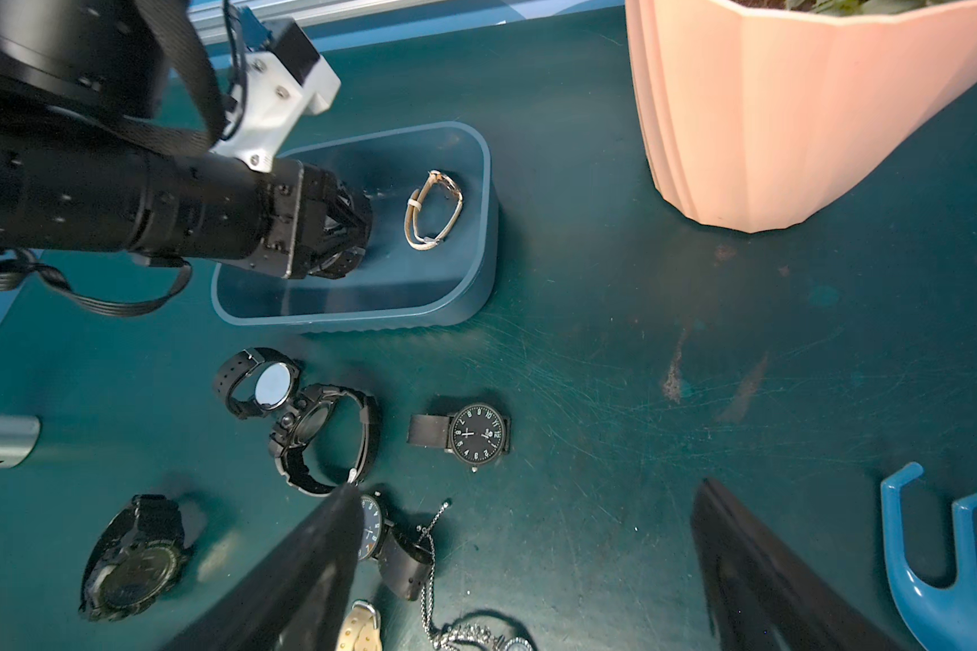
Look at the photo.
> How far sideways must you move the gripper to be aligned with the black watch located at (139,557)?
28.0 cm left.
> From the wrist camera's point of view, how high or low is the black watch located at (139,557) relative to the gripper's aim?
20.0 cm down.
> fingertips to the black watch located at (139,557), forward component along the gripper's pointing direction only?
10.7 cm.
